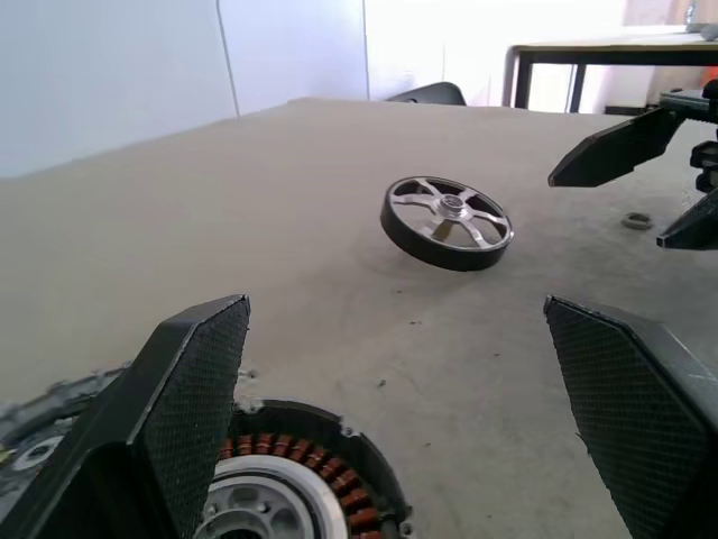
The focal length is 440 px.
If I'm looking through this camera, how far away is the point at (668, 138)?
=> 243 mm
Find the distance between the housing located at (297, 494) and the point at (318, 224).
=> 216 mm
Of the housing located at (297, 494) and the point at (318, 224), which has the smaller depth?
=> the housing located at (297, 494)
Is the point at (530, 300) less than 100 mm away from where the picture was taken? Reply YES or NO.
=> NO
